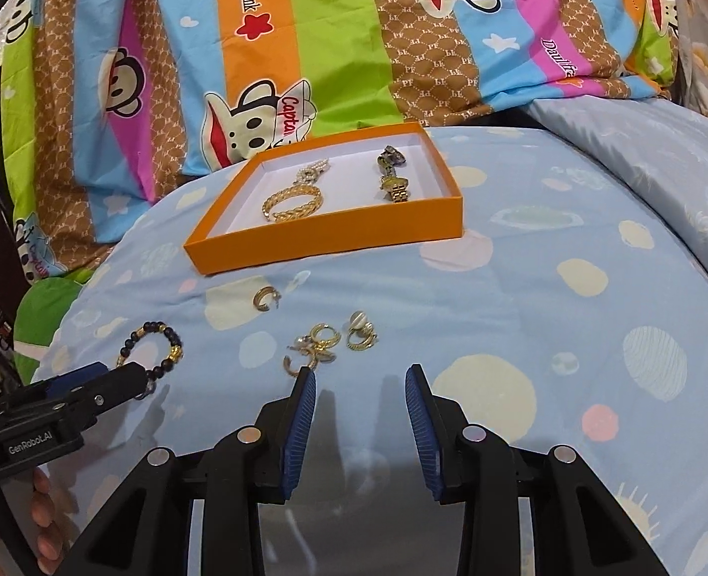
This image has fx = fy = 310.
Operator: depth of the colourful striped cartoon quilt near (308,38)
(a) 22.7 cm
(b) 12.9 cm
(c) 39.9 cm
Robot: (c)
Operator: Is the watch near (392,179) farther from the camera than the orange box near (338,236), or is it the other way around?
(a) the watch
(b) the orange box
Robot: (a)
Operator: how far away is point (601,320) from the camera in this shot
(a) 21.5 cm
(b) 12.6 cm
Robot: (b)
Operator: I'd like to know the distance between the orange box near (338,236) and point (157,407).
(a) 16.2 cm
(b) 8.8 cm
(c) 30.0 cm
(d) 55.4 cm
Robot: (a)
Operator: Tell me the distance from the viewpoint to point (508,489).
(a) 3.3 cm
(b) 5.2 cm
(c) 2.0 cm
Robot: (b)
